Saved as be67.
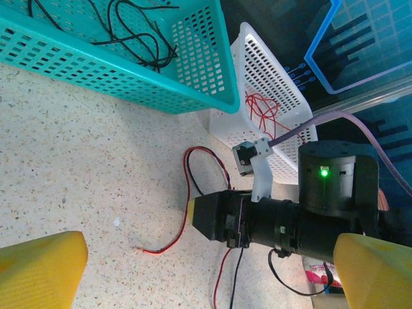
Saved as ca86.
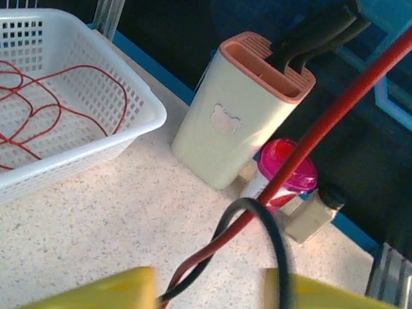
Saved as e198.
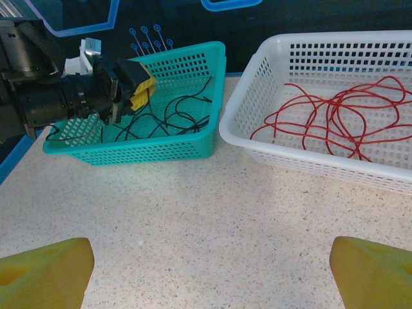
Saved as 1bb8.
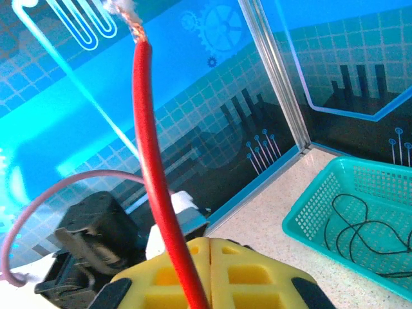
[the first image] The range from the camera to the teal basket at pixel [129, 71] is 23.0 cm.
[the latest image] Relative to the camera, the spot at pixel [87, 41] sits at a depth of 57.9 cm.
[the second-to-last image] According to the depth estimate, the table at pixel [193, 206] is 43.7 cm from the camera.
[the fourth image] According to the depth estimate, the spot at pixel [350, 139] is 75.0 cm from the camera.
